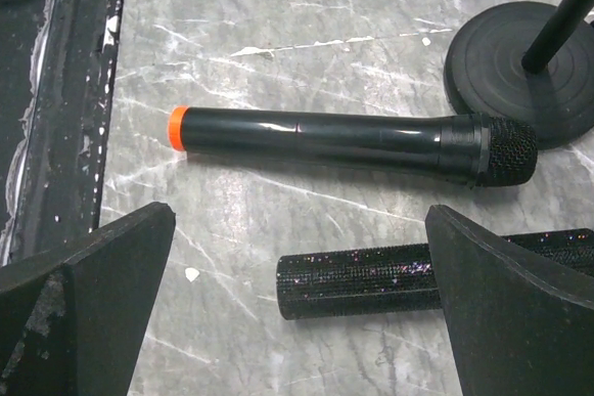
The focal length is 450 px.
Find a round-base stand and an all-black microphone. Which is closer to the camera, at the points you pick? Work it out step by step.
Round-base stand: pixel (555, 98), depth ~ 29.7 cm
All-black microphone: pixel (471, 149), depth ~ 26.5 cm
Compare the depths: 26.5 < 29.7
Closer: all-black microphone
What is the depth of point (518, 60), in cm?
30.9
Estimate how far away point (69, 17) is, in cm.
39.2
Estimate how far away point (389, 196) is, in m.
0.307
